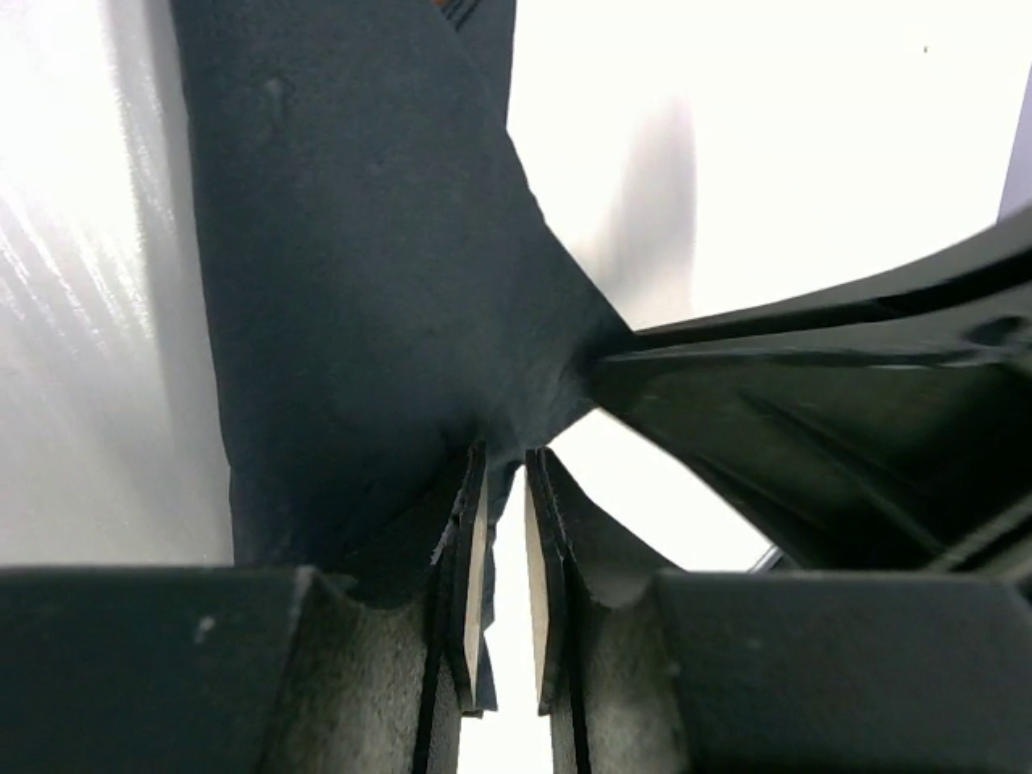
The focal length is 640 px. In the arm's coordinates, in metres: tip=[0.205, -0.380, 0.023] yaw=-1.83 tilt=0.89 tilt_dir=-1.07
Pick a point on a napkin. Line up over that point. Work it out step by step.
Napkin: at (355, 291)
Where the gripper would land: (497, 465)
Error right in the picture ≈ -0.036 m
Error up in the picture ≈ 0.045 m
Picture right, in the arm's axes = (cos(yaw), sin(yaw)) = (cos(-1.83), sin(-1.83)) = (-0.256, -0.967)
Picture up, in the arm's axes = (-sin(yaw), cos(yaw)) = (0.967, -0.256)
Move = error right × picture right + error up × picture up = -0.036 × (-0.256, -0.967) + 0.045 × (0.967, -0.256) = (0.053, 0.023) m
Target = tip + move = (0.205, -0.380) + (0.053, 0.023) = (0.258, -0.357) m
Length of the move = √(0.053² + 0.023²) = 0.058 m
Already lined up (within 0.02 m)? 0.058 ≥ 0.02, so no
